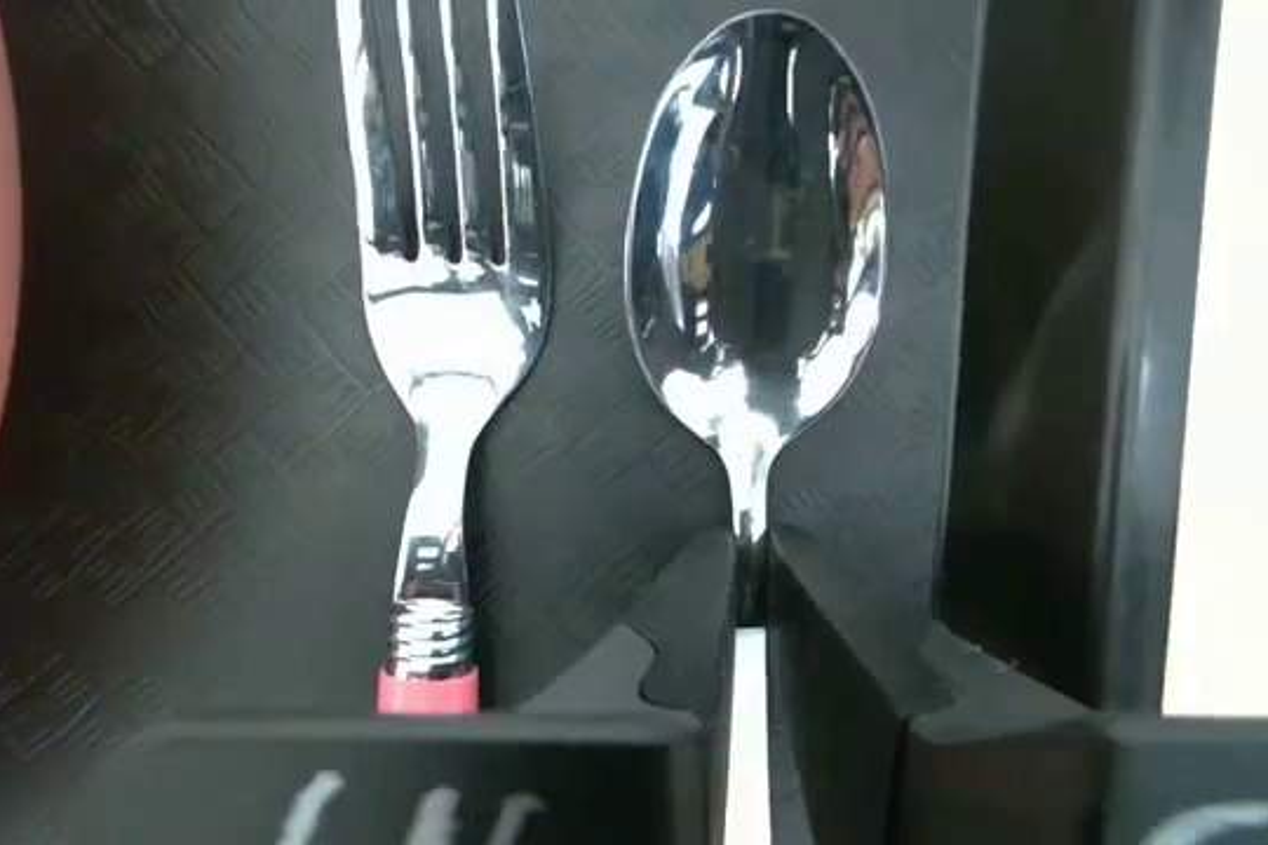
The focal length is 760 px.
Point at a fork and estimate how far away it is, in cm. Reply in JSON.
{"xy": [440, 280], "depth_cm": 10.5}
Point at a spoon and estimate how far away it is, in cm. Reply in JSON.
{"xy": [754, 224], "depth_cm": 9.8}
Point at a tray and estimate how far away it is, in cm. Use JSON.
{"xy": [203, 353], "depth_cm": 10.8}
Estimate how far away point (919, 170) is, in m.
0.107
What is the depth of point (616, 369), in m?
0.109
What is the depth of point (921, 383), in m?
0.110
